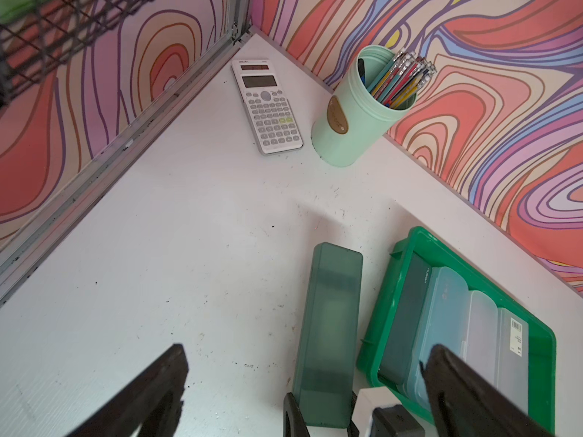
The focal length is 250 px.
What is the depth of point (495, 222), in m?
0.636
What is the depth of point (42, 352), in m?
0.263
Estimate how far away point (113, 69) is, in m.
0.314
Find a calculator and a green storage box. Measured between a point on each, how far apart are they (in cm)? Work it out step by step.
Calculator: pixel (268, 108), depth: about 43.1 cm
Green storage box: pixel (421, 242), depth: about 44.0 cm
Difference across the image: about 34.7 cm
Depth difference = 44.0 - 43.1 = 0.9 cm
Straight-line distance = sqrt(difference across the image^2 + depth difference^2) = sqrt(34.7^2 + 0.9^2) = 34.7 cm
